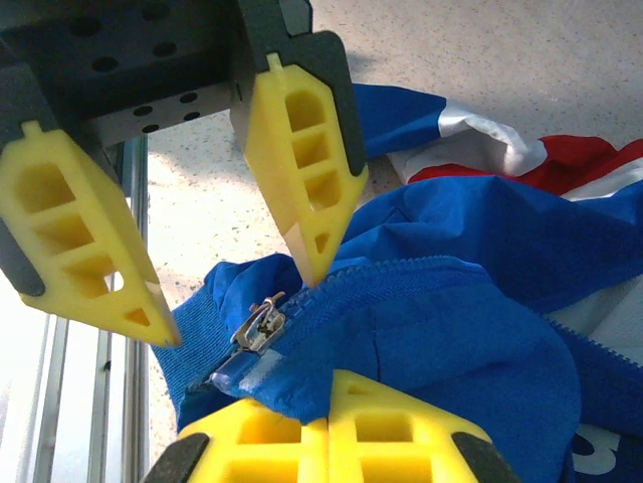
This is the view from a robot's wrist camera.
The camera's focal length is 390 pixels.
dist the spot at pixel (315, 334) to the jacket seen at (452, 332)? No need to be exact. Use a full sentence. -> The direct distance between the spot at pixel (315, 334) and the jacket seen at (452, 332) works out to 2 inches.
Depth reading at the spot at pixel (317, 323)? No need to be exact. Use a full sentence. -> The camera is separated from the spot at pixel (317, 323) by 3 inches.
What is the distance between the camera and the jacket seen at (452, 332)? No need to be exact. Use a full sentence. -> The distance from the camera to the jacket seen at (452, 332) is 4 inches.
What is the direct line distance between the spot at pixel (468, 352) and the spot at pixel (158, 366)? No need to be exact. Use a full sentence. -> The direct distance between the spot at pixel (468, 352) and the spot at pixel (158, 366) works out to 8 inches.
Distance of the spot at pixel (375, 288) from the lens? No need to be exact. Use a full sentence. -> From the viewpoint of this photo, the spot at pixel (375, 288) is 4 inches away.
The spot at pixel (468, 352) — depth? No need to be exact. Use a full sentence. -> From the lens, the spot at pixel (468, 352) is about 4 inches away.
For my depth test, please say which of the spot at pixel (315, 334) and the spot at pixel (379, 46) is the farther object. Use a full sentence. -> For the spot at pixel (315, 334) versus the spot at pixel (379, 46), the deeper object is the spot at pixel (379, 46).
Kindly provide the distance between the spot at pixel (379, 46) and the spot at pixel (375, 288). No need to be exact. Use a full sentence. -> The distance of the spot at pixel (379, 46) from the spot at pixel (375, 288) is about 17 inches.
